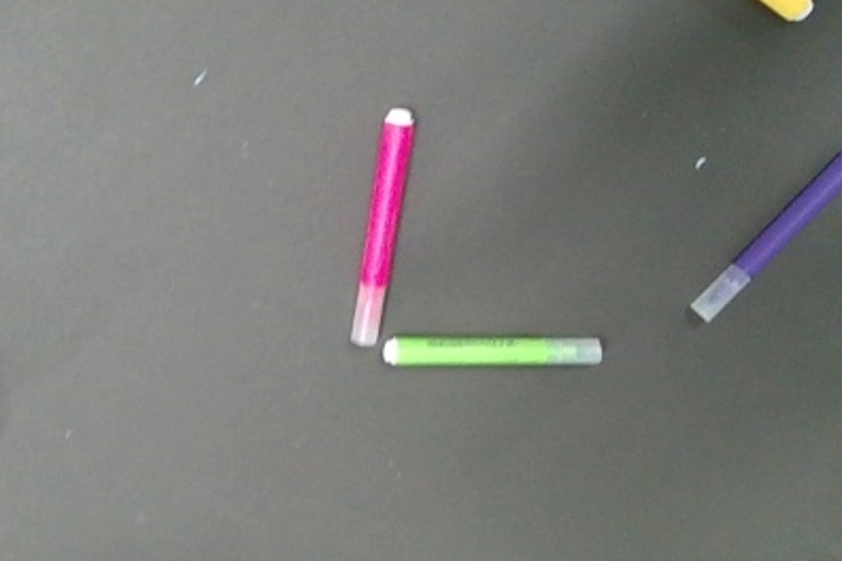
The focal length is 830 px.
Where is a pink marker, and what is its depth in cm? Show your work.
Position in the image: (396, 143)
Opposite edges: (364, 346), (402, 109)
Span in pixels = √((402 - 364)² + (346 - 109)²) = 240 px
True span ≈ 13.5 cm
Distance = focal length × true span / span in pixels = 830 × 13.5 / 240 = 46.7 cm
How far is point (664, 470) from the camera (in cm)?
54.8
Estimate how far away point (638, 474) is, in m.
0.547
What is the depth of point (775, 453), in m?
0.554
